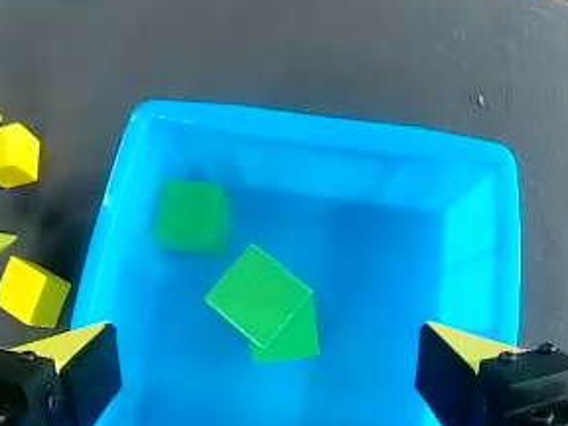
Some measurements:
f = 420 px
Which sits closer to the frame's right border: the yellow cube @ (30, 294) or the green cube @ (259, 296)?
The green cube.
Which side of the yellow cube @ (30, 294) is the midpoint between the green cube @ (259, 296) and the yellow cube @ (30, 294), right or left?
Right.
